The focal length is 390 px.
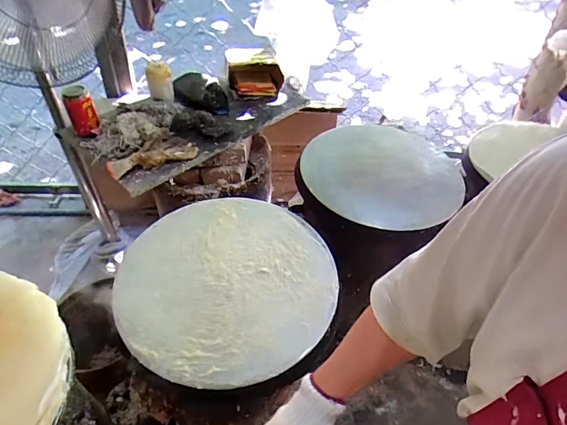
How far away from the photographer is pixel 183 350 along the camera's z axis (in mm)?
600

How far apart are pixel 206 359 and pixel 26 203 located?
1872 millimetres

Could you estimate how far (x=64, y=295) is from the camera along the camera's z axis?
1.655 metres

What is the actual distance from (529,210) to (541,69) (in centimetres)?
122.9

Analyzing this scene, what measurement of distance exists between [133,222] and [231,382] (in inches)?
64.36

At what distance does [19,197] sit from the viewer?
202.1 cm

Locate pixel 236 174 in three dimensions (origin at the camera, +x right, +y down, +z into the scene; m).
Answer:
(-0.127, -0.105, 1.053)

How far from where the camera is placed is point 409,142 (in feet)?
3.575

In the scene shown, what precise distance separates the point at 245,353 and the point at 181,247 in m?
0.241

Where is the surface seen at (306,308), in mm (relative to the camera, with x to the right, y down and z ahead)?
(40, 165, 662)

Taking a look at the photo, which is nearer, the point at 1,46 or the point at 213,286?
the point at 213,286

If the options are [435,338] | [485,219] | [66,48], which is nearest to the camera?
[485,219]

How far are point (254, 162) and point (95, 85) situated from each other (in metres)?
0.899

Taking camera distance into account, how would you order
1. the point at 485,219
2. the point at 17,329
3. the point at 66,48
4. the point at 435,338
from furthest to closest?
the point at 66,48 → the point at 17,329 → the point at 435,338 → the point at 485,219

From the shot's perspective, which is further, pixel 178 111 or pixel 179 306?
pixel 178 111

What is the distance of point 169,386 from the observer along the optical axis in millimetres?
585

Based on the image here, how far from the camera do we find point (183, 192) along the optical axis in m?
1.023

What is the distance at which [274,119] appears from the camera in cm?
112.7

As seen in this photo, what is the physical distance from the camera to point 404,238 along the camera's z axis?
0.865 metres

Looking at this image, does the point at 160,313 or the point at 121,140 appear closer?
the point at 160,313

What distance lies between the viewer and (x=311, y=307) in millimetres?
666

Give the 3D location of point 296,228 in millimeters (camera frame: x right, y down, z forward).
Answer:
(26, 33, 779)

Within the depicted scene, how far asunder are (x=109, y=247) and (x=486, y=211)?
1.675 m
